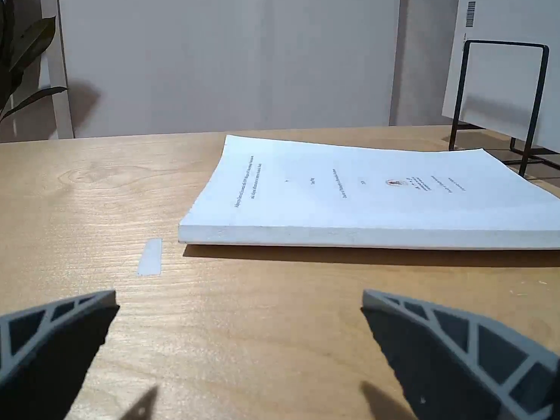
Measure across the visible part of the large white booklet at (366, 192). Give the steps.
Physical size ≈ 28.9 cm
Edges: (203, 189), (556, 197)
Size in pixels = √((556 − 203)² + (197 − 189)²) = 353 px
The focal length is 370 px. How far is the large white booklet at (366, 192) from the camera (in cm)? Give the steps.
Depth = focal length × physical size / size in pixels = 370 × 28.9 / 353 = 30.3 cm
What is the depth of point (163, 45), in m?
1.428
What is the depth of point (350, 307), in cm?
18.9
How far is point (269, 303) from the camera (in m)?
0.193
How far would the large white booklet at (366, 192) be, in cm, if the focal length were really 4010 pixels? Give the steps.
Depth = focal length × physical size / size in pixels = 4010 × 28.9 / 353 = 328.3 cm
